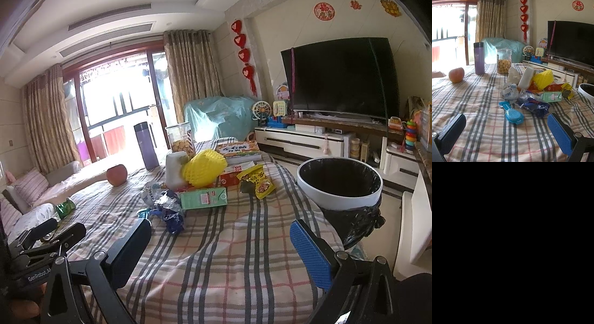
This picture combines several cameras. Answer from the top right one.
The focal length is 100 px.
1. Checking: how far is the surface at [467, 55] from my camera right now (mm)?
2371 millimetres
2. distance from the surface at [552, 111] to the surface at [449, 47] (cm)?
386.5 centimetres
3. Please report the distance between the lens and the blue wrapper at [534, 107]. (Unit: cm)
26.2 centimetres
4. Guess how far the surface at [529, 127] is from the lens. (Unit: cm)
22.4 centimetres
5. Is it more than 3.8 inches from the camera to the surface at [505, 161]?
yep
